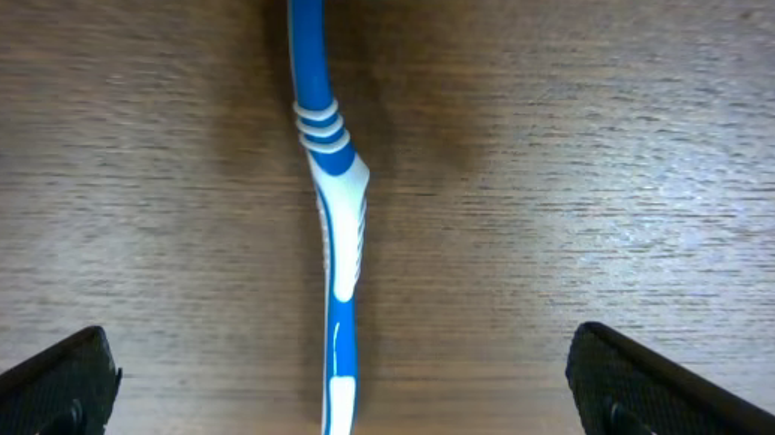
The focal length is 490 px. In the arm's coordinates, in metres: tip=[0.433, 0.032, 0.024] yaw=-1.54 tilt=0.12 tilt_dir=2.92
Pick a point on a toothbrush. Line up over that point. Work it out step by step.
Toothbrush: at (340, 171)
Spot straight below the gripper: (345, 279)
Error right in the image ≈ -0.002 m
Error up in the image ≈ 0.029 m
Image right, in the arm's axes = (cos(yaw), sin(yaw)) = (cos(-1.54), sin(-1.54)) = (0.031, -1.000)
Image up, in the arm's axes = (-sin(yaw), cos(yaw)) = (1.000, 0.031)
Move = error right × image right + error up × image up = -0.002 × (0.031, -1.000) + 0.029 × (1.000, 0.031) = (0.029, 0.003) m
Goal = tip + move = (0.433, 0.032) + (0.029, 0.003) = (0.462, 0.035) m
Distance to move = √(0.029² + 0.003²) = 0.029 m
Lined up before moving (within 0.02 m)? 0.029 ≥ 0.02, so no
